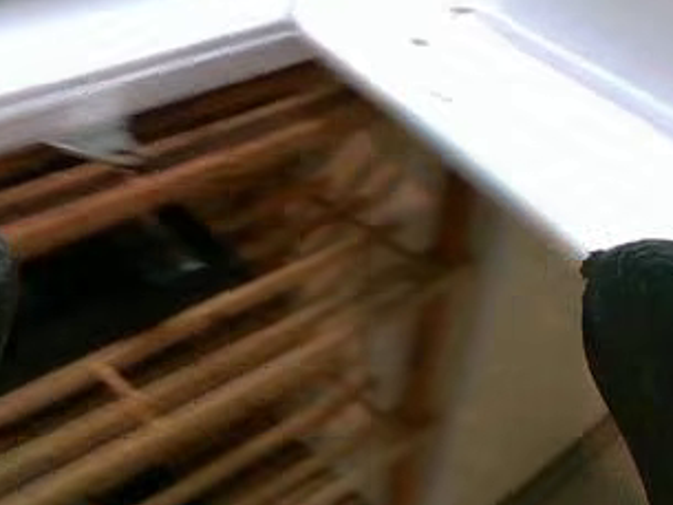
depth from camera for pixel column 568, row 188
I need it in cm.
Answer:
About 38.1 cm
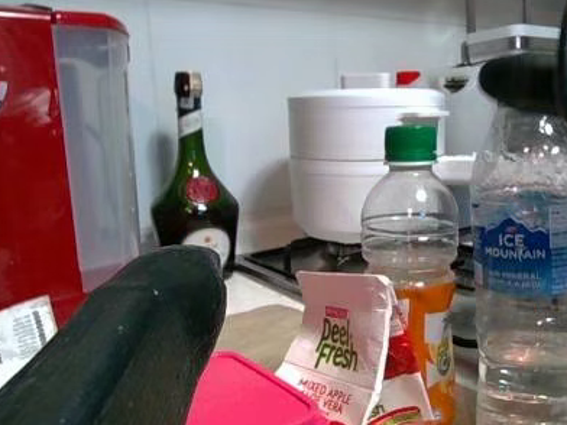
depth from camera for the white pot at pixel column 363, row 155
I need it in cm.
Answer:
About 63.0 cm
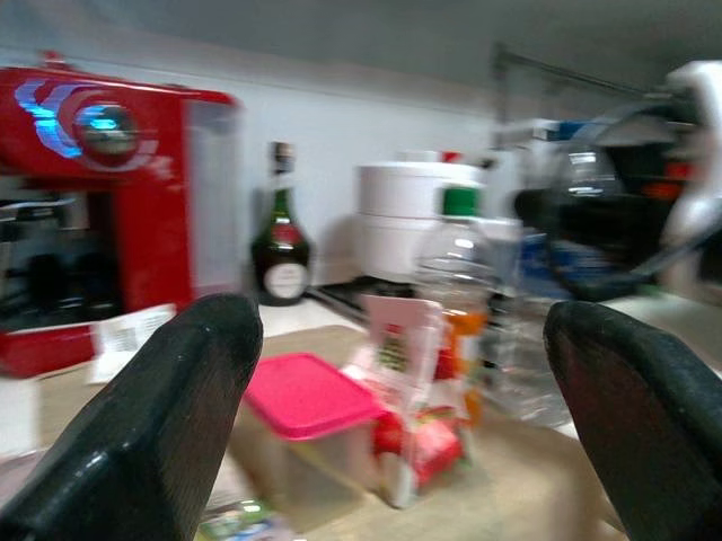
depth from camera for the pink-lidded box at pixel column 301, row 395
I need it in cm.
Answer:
About 26.1 cm
